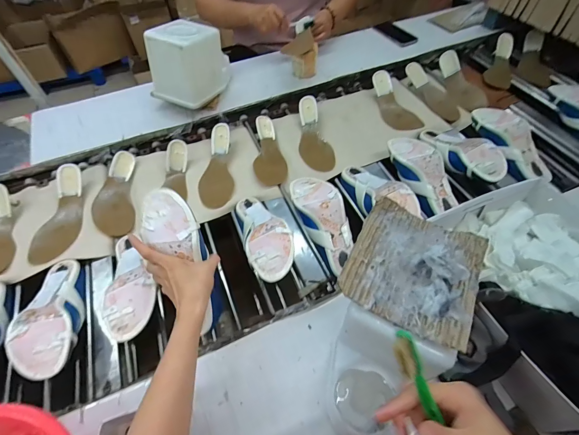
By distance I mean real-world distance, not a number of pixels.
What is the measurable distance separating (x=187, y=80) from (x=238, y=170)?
0.26m

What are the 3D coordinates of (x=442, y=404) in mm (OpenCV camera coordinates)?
(138, 168, 278)

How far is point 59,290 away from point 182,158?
15.90 inches

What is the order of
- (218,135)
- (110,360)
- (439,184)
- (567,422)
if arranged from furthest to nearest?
1. (218,135)
2. (439,184)
3. (110,360)
4. (567,422)

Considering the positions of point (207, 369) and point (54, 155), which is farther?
point (54, 155)

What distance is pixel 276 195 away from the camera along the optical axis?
0.76 meters

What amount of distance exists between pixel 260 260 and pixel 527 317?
40.7 cm

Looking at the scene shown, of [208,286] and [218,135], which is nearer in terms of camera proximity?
[208,286]

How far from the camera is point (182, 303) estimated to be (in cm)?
43.4

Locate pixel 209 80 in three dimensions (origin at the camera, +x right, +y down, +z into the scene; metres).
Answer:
(-0.227, -0.387, 0.877)

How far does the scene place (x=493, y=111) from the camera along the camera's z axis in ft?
2.72

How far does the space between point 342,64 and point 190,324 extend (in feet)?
3.32

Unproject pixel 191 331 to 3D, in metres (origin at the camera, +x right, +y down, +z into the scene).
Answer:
(-0.128, 0.150, 0.407)

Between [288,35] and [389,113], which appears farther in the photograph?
[288,35]

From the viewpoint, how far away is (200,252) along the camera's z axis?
0.49 m

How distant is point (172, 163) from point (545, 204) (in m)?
0.82

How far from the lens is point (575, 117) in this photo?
84.3cm

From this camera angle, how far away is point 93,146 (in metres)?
0.86

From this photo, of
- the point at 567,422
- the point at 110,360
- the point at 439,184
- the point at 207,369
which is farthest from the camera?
the point at 439,184

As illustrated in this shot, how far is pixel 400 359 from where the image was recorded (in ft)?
0.80

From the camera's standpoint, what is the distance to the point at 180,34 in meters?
0.77

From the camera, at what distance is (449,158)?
75.6cm

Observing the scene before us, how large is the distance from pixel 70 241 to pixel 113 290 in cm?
26.5
